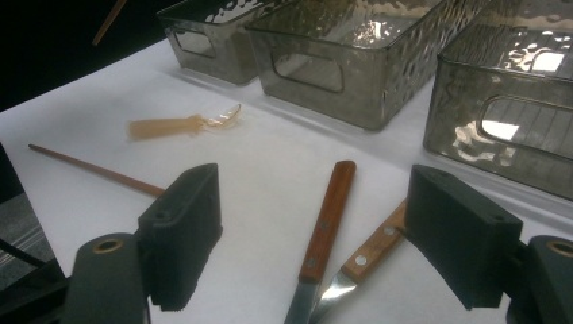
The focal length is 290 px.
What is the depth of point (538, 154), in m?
0.17
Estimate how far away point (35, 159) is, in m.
0.32
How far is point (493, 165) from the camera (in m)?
0.20
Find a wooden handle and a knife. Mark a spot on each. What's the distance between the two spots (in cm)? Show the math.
Wooden handle: at (384, 239), depth ≈ 17.3 cm
Knife: at (319, 249), depth ≈ 17.6 cm
Offset in the image plane ≈ 3.9 cm
Depth offset = 17.6 - 17.3 = 0.3 cm
Straight-line distance = √(offset in the image plane² + depth offset²) = √(3.9² + 0.3²) = 3.9 cm
